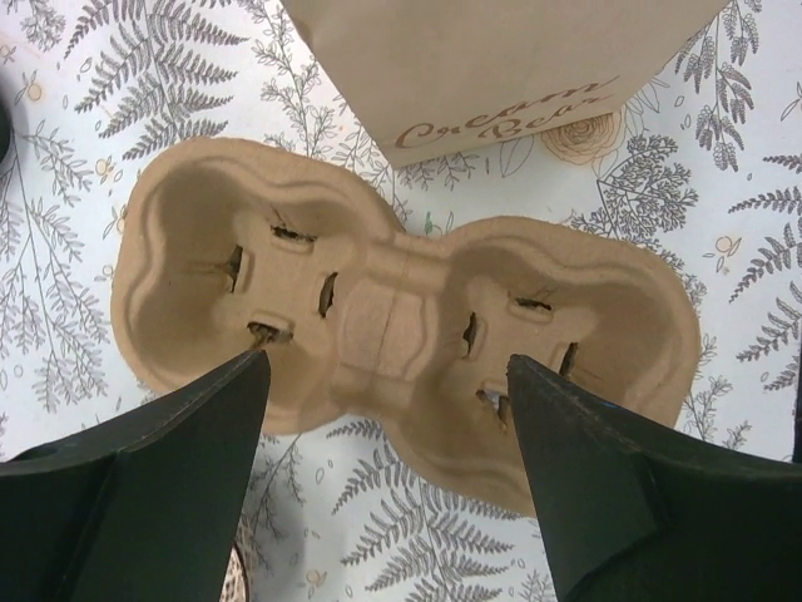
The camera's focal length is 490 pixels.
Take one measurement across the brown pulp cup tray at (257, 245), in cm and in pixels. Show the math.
Actual span ≈ 21.1 cm
Opposite edges: (121, 255), (680, 406)
Span in the image = √((680 − 121)² + (406 − 255)²) = 579 px
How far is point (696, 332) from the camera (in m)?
0.167
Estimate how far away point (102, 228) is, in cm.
26.8
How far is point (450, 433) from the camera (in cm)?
19.9
